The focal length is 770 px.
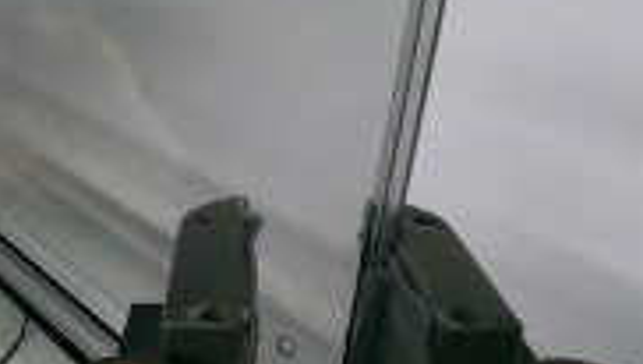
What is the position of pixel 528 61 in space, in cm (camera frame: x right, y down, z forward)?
(4.9, -2.9, 19.3)

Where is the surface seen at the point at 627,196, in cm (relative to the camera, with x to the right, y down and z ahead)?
(6.1, 0.3, 16.3)

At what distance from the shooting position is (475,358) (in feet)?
0.234

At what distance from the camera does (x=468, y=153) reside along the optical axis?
0.183 m

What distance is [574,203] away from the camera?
167mm

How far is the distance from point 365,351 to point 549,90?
0.113 meters

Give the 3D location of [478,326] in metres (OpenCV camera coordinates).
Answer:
(0.014, 0.013, 0.071)

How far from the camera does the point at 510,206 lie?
172 mm

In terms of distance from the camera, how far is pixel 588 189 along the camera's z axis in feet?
0.548

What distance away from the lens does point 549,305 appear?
15.5 cm

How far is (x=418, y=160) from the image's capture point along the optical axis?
0.618 feet

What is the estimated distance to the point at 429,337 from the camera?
0.073 m

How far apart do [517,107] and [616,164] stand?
0.090 ft

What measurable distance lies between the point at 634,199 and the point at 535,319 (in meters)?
0.032

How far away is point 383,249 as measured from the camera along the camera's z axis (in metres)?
0.091
